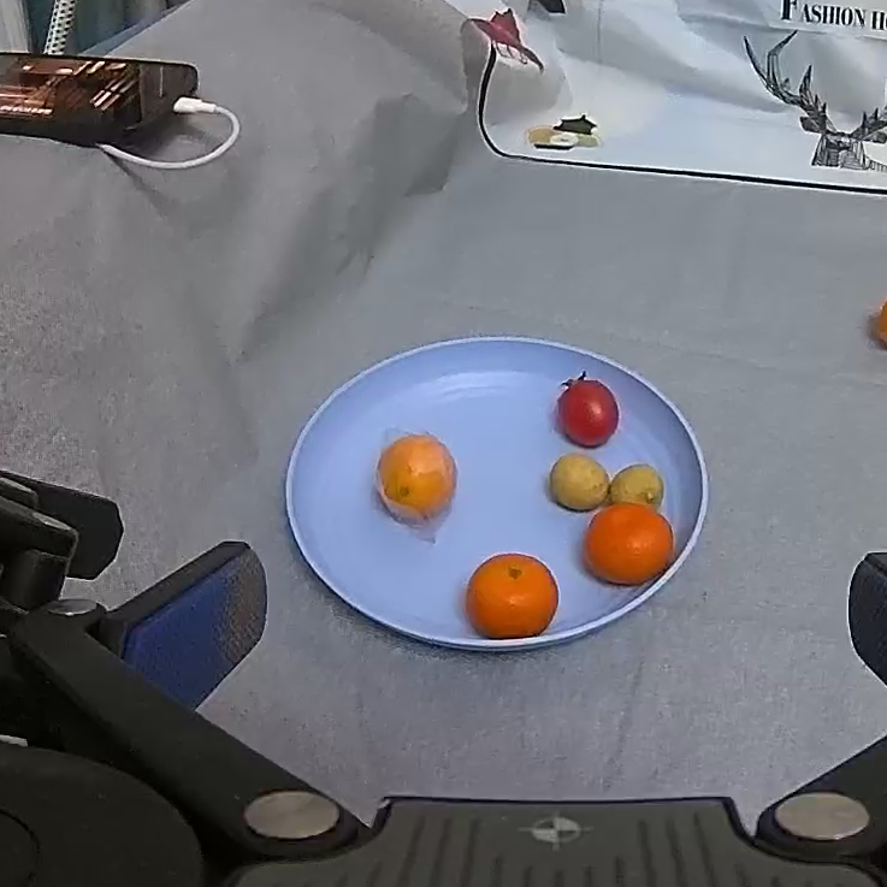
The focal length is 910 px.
Is the width of the small orange located at [509, 591] smaller than 9 cm? Write 1 for yes and 0 for no.
1
Taking the red tomato located at [590, 412] as the fixed target, in which direction, right or left, must the black phone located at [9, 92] travel within the frame?
Right
Taking the black phone as the fixed target, in which direction, right or left, must the yellow-green fruit located at [577, 483] travel within the frame?
Left
With respect to the blue plate located at [483, 396], is the black phone on the right or the left as seen in the photo?
Left
Left or right: which way does the small orange located at [509, 591] travel to reach the black phone in this shot?
Left
Where is the black phone vertically in the frame compared to the blue plate located at [483, 396], up or down?
Up
Answer down or up: on screen, which way is the small orange located at [509, 591] from the black phone?
Down
